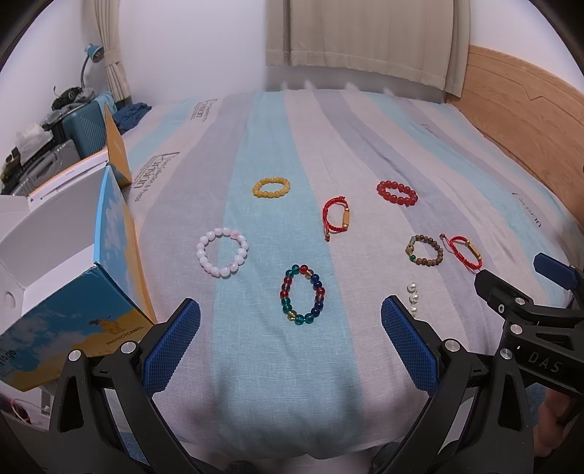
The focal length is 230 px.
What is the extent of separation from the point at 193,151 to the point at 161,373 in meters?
0.612

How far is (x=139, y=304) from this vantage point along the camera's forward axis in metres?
0.180

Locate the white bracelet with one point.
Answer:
(222, 252)

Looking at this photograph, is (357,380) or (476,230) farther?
(476,230)

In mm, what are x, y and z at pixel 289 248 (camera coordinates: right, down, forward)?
(0, 12, 293)

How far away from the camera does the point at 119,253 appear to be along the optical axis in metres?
0.189

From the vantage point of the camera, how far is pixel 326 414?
15.6 cm

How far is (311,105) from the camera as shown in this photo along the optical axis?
2.786ft

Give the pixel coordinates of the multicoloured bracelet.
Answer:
(303,294)

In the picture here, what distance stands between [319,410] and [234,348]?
0.104m

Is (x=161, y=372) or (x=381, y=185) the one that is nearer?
(x=161, y=372)

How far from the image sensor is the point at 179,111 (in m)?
0.875

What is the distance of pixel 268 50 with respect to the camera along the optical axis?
0.789m

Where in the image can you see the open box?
(69, 277)

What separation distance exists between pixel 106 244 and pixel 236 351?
16.2 cm

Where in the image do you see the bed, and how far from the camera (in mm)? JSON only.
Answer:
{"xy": [292, 383], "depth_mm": 179}

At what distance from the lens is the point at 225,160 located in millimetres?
489

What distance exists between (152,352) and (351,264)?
0.813 feet

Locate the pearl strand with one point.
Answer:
(413, 298)

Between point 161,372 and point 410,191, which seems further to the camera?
point 410,191

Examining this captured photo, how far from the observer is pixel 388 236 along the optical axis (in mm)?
308

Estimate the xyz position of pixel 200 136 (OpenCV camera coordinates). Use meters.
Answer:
(-0.291, -0.335, 0.639)
